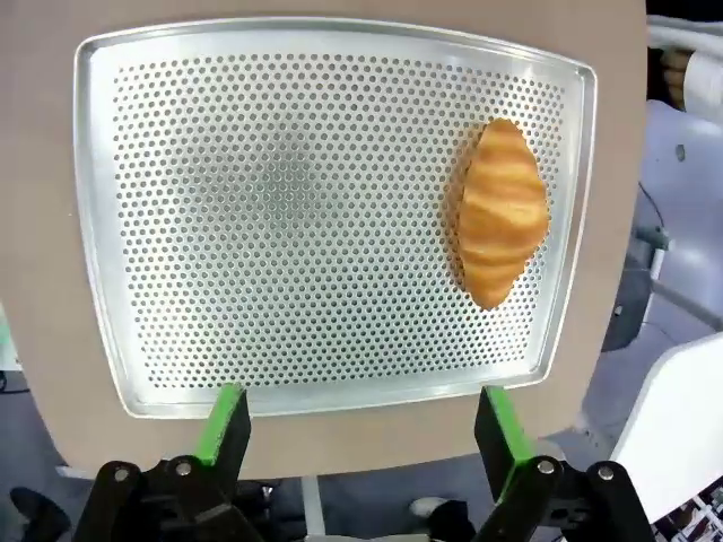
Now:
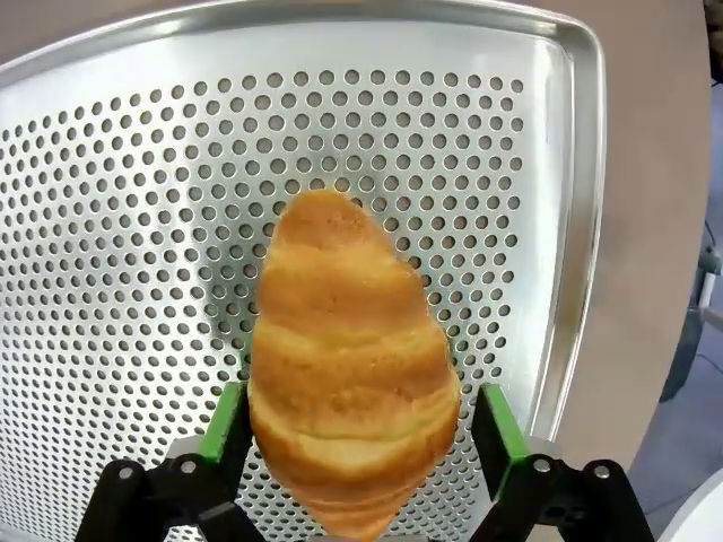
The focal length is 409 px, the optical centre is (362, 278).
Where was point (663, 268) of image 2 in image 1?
[620, 180]
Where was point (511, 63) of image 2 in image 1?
[560, 80]
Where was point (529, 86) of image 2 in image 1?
[566, 91]
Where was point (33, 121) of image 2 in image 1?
[350, 56]
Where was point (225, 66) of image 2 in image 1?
[459, 61]
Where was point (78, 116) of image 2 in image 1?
[381, 63]
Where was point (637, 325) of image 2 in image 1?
[608, 207]
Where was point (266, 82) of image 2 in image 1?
[475, 73]
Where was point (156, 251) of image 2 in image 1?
[416, 136]
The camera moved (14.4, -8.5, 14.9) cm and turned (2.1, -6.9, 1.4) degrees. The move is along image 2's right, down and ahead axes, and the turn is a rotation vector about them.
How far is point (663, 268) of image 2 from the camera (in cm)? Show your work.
Same point in image 1: (620, 180)
Lens distortion: too large to triangulate
Depth ≈ 15.4 cm
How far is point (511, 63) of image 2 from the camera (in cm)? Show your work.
Same point in image 1: (560, 80)
Lens distortion: too large to triangulate
Depth ≈ 12.1 cm
